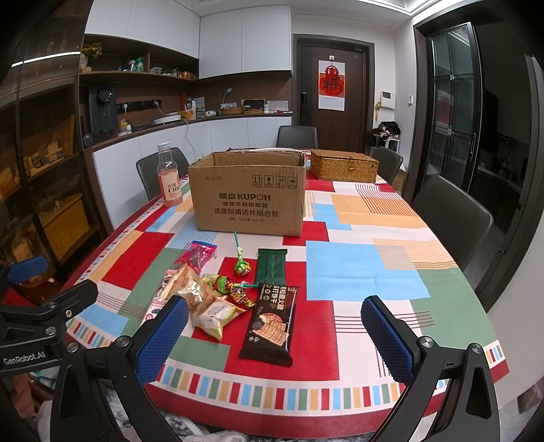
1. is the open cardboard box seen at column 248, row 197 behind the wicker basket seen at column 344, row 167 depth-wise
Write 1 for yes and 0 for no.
0
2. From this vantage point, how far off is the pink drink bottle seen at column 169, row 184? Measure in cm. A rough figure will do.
55 cm
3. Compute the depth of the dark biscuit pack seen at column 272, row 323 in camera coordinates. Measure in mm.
250 mm
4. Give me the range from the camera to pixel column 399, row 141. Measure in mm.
1916 mm
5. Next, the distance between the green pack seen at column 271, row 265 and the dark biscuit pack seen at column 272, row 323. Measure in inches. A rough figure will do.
5 in
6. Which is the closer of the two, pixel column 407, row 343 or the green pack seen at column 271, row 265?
pixel column 407, row 343
